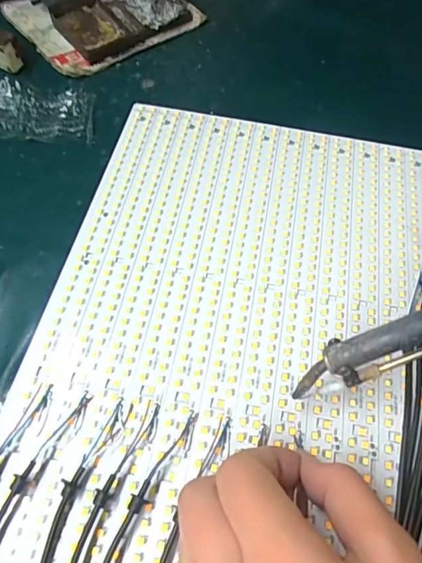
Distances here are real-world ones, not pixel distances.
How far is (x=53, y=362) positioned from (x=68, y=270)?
5.5cm

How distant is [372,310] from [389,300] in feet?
0.04

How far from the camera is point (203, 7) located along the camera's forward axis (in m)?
0.43

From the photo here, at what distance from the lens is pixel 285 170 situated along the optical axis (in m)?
0.31

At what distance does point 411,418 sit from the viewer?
0.767 feet

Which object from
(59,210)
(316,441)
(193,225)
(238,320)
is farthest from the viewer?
(59,210)

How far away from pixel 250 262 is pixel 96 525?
0.15 metres

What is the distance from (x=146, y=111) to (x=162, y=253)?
0.12 meters

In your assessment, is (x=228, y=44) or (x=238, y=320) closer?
(x=238, y=320)

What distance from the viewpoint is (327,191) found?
29.9cm

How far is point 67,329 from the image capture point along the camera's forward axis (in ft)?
0.83

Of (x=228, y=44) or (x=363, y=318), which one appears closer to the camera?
(x=363, y=318)

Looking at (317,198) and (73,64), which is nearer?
(317,198)

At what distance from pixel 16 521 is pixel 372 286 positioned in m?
0.21

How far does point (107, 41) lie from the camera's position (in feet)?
1.28

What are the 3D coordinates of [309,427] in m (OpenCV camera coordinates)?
(0.049, 0.073, 0.232)

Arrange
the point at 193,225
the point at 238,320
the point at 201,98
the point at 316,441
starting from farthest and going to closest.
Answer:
the point at 201,98 > the point at 193,225 > the point at 238,320 > the point at 316,441

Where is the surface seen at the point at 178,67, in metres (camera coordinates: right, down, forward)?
(-0.029, -0.188, 0.394)

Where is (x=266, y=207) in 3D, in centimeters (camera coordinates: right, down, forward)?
(3.6, -4.8, 29.2)

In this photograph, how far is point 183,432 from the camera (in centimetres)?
22.9

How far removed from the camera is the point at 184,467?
22.2 cm

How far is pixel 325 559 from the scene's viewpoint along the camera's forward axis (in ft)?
0.49

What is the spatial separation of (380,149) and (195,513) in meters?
0.26
